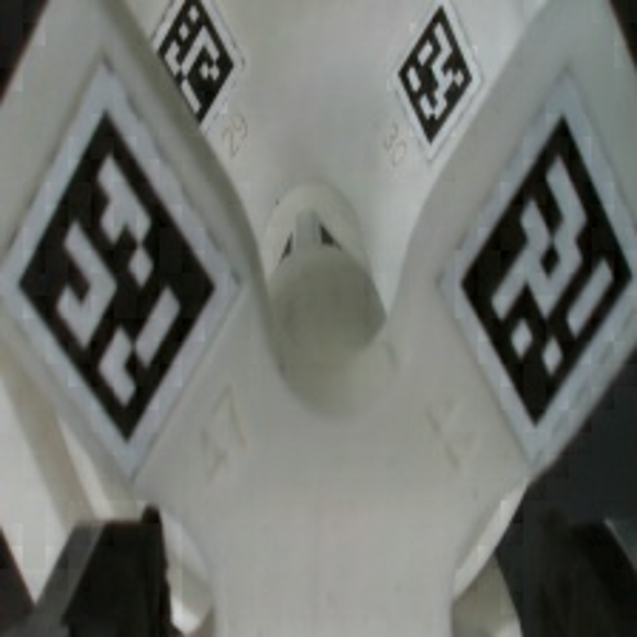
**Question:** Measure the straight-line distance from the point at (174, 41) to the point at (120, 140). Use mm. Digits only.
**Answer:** 115

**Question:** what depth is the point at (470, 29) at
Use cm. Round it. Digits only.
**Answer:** 17

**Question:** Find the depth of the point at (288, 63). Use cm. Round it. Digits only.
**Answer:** 17

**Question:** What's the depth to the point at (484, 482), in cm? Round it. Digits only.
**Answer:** 7

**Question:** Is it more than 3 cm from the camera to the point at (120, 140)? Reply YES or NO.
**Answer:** YES.

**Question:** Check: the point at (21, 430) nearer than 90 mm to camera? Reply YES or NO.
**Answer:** NO.

